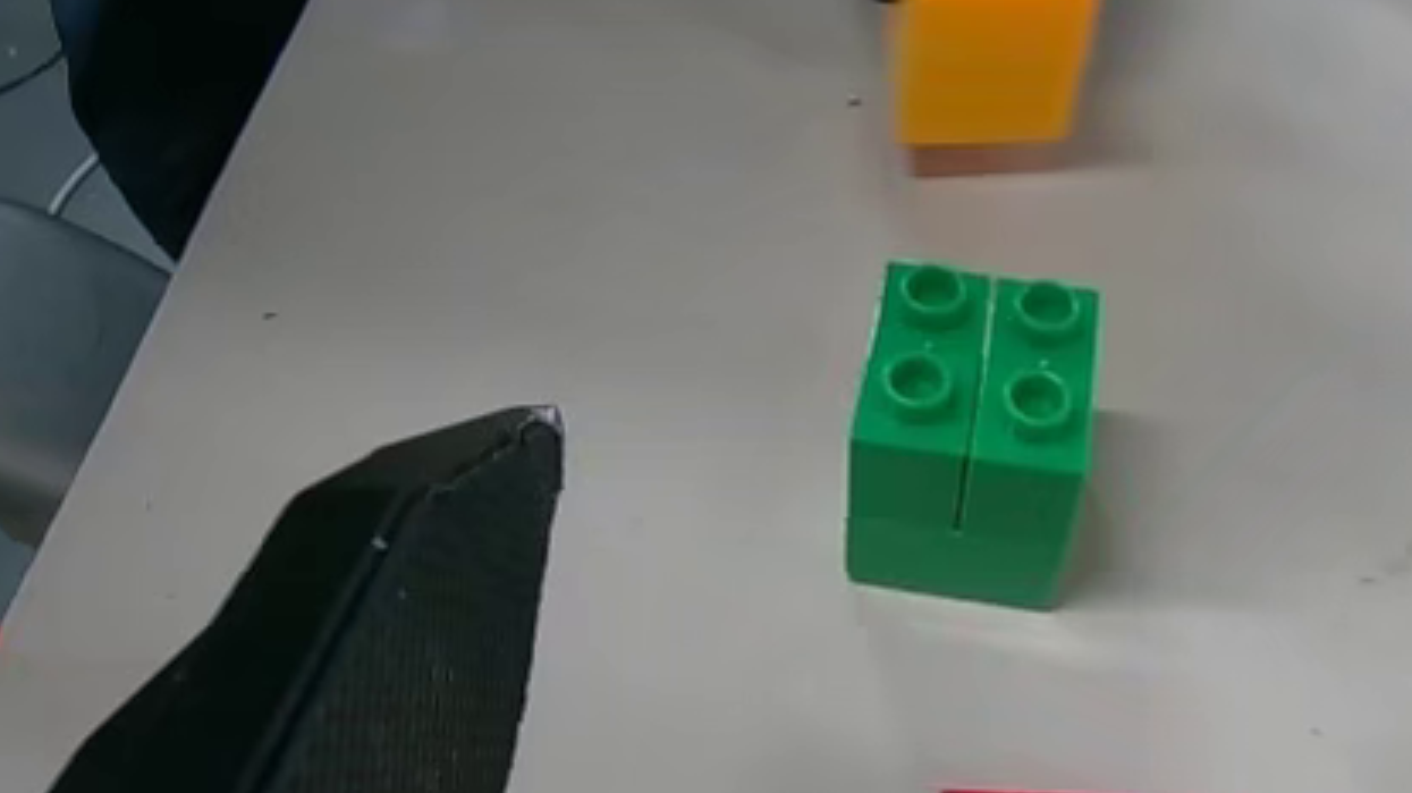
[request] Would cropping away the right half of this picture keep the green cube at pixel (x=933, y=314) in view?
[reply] no
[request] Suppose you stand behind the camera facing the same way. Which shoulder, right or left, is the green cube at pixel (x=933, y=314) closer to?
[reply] right
